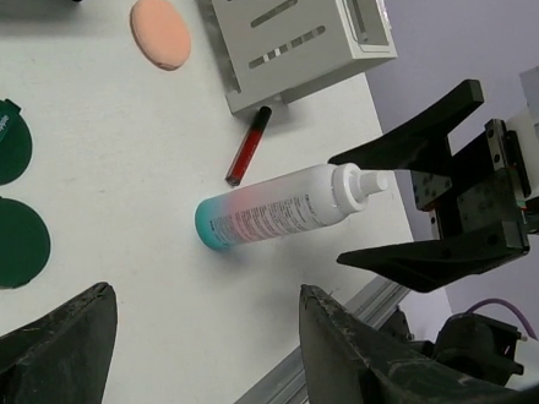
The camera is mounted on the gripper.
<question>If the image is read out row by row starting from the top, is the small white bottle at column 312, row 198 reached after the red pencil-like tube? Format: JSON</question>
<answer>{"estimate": "yes"}</answer>
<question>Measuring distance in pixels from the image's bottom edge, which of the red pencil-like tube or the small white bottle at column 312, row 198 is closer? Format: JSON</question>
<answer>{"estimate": "the small white bottle"}</answer>
